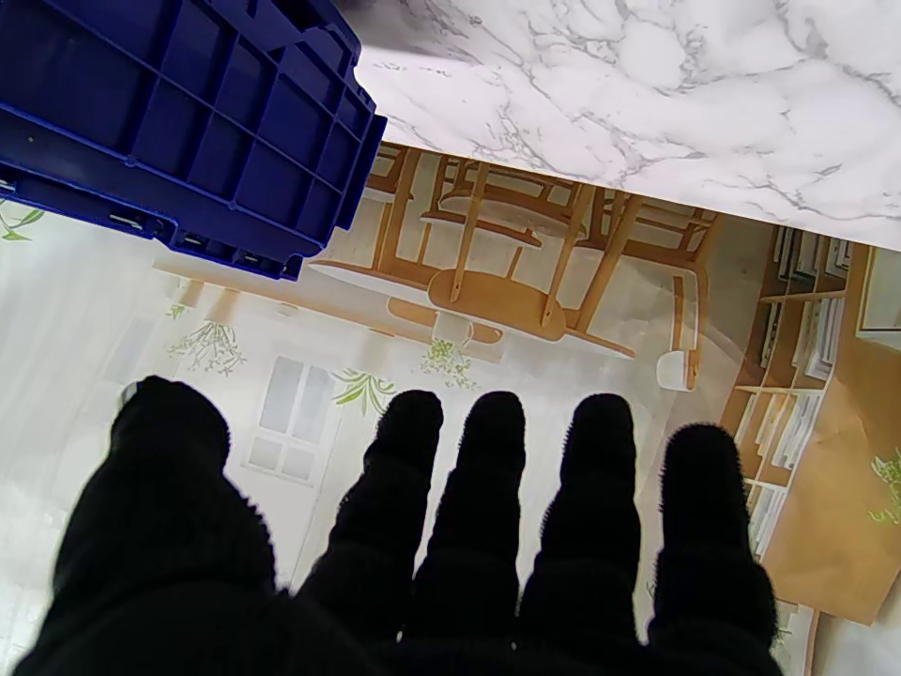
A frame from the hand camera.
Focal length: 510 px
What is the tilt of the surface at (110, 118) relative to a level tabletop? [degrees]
87
